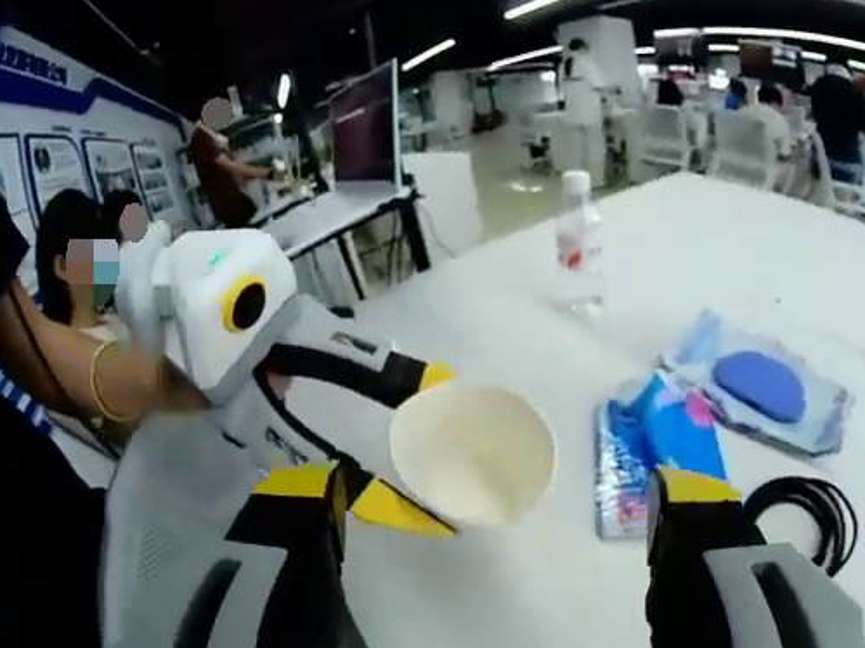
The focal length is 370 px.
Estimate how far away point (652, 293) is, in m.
0.47
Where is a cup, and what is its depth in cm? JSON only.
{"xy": [474, 449], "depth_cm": 15.6}
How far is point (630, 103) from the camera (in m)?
3.14
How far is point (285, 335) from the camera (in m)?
0.18
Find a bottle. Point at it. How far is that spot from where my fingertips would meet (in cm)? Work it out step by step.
Where the fingertips would meet: at (518, 457), depth ≈ 12.8 cm
Bottle: at (578, 293), depth ≈ 45.8 cm
Forward = object depth − fingertip depth = 45.8 − 12.8 = 33.0 cm
Right of the fingertips ≈ 10.4 cm
Down from the fingertips ≈ -7.4 cm
Total distance = √(forward² + right² + down²) = √(33.0² + 10.4² + (-7.4)²) = 35.4 cm
